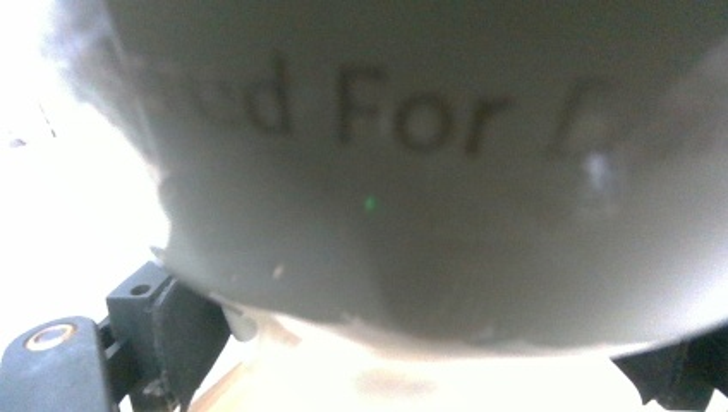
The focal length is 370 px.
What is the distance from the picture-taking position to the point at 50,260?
11.32 inches

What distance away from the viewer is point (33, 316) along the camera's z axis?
9.72 inches

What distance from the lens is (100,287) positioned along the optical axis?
10.69 inches

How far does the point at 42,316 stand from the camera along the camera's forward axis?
24.8 cm

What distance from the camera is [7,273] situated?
0.901ft

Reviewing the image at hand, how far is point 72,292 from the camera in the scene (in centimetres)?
26.6

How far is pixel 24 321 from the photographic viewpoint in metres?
0.243
